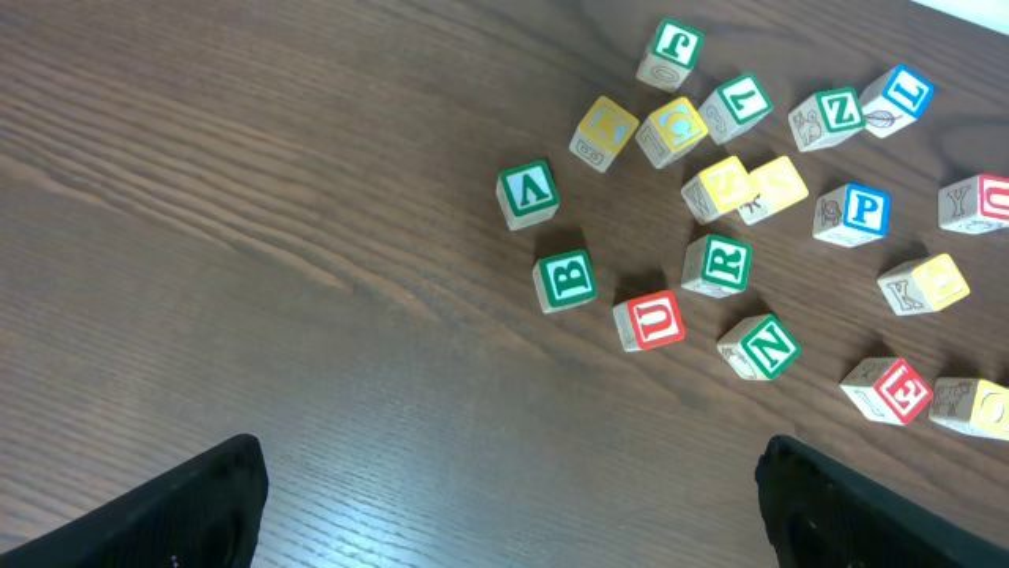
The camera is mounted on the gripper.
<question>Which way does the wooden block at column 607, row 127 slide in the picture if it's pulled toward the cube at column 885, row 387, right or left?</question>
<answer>right</answer>
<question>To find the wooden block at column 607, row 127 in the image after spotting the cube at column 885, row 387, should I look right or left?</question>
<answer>left</answer>
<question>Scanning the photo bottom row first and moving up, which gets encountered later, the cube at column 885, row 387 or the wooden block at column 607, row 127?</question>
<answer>the wooden block</answer>
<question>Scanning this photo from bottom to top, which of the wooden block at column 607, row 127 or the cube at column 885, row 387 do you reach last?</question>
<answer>the wooden block</answer>
